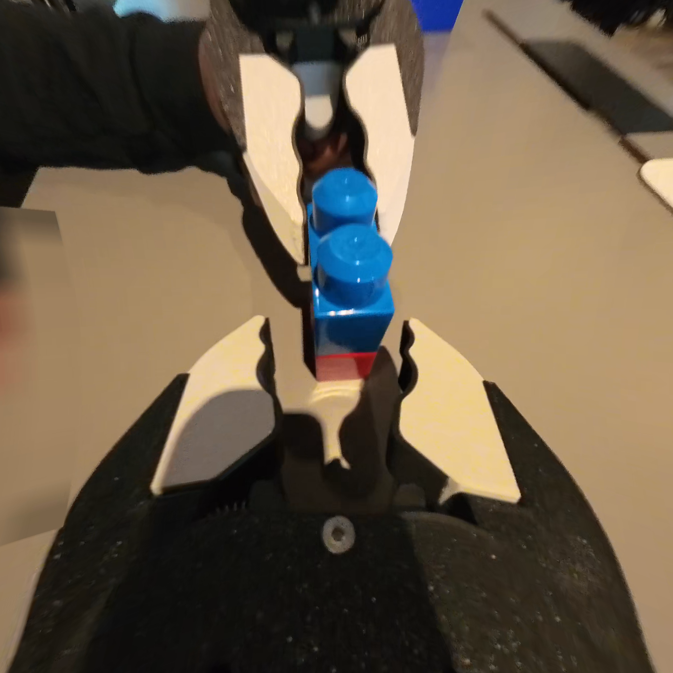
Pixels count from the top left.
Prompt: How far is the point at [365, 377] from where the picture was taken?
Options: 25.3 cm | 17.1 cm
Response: 17.1 cm

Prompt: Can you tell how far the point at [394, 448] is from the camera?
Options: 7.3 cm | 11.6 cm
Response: 7.3 cm

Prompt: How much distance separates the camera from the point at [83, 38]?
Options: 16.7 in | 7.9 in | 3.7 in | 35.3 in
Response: 7.9 in

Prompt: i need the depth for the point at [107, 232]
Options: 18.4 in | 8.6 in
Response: 8.6 in

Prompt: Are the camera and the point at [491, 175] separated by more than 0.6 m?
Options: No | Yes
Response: No

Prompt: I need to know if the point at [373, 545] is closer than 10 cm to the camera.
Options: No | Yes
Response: Yes

